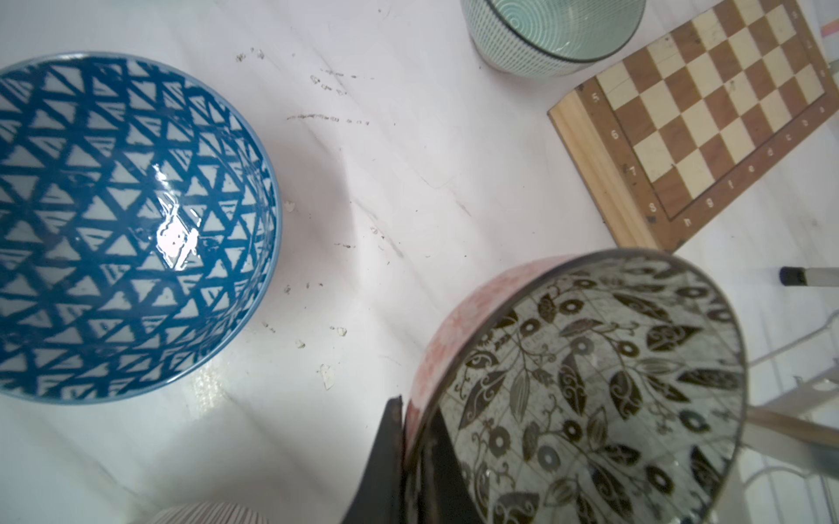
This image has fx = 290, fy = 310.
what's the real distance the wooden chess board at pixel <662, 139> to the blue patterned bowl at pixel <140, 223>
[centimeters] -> 31.7
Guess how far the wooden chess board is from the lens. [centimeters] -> 19.9
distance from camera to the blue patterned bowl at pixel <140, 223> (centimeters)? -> 14.7
